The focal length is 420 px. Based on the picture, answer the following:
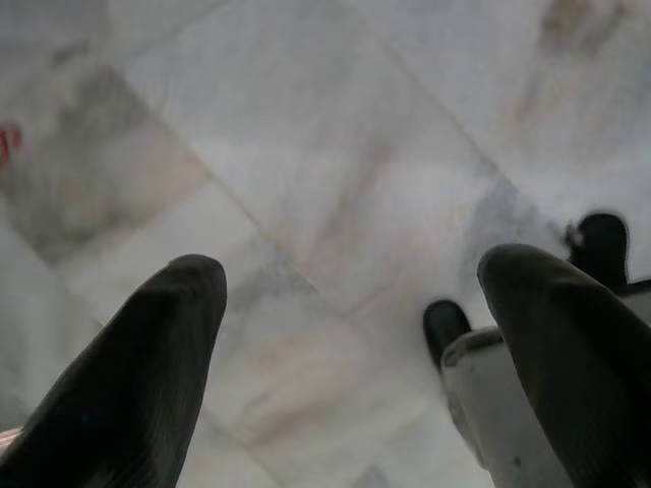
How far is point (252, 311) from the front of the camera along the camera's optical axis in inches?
25.27

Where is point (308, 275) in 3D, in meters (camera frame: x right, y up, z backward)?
(-0.030, -0.043, -0.631)

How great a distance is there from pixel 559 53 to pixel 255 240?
51.9 cm

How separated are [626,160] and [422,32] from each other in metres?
0.344

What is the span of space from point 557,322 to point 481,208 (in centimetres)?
56.7

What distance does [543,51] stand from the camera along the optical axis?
58.2 cm

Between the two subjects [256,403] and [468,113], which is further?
[256,403]

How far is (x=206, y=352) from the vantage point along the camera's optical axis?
0.292 ft

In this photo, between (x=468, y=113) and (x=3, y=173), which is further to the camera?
(x=3, y=173)

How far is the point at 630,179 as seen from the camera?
0.584 meters

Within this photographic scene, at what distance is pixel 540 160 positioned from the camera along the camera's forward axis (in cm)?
59.3

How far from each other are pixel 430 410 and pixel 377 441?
9.7cm

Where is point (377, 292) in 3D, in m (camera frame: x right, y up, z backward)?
(0.075, -0.069, -0.624)

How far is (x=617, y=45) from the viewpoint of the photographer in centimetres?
57.4

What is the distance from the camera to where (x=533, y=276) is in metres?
0.083

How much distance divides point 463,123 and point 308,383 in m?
0.457

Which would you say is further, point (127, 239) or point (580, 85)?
point (127, 239)

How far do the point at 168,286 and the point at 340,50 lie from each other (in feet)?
1.983

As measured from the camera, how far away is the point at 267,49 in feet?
2.006

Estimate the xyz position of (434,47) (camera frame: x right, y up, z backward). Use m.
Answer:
(0.155, 0.290, -0.592)

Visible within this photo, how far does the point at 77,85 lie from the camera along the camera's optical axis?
646 millimetres
